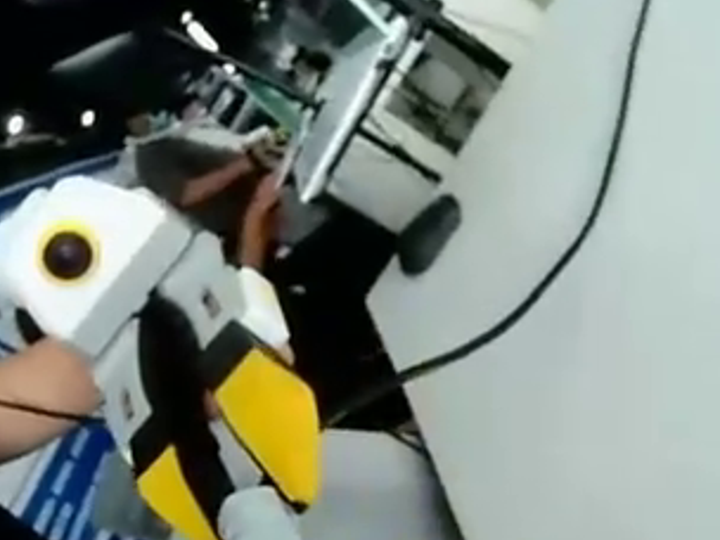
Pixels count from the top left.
For this image, determine the depth of the surface at (455, 320). Measure in cm. A rough figure will do. Tell me briefly.

Around 44 centimetres.

Out of the surface at (410, 31) and the surface at (666, 117), which is closer in? Tell me briefly.

the surface at (666, 117)

I'd like the distance from the camera to the surface at (43, 524). Measure in cm. A rough figure will do. Tell me briefly.

About 128 centimetres from the camera.

If you measured from the camera, how much farther would the surface at (354, 526) be than the surface at (143, 446)? Measure in cm. A rough figure will do. Tell me briefly.

It's 16 centimetres farther away.

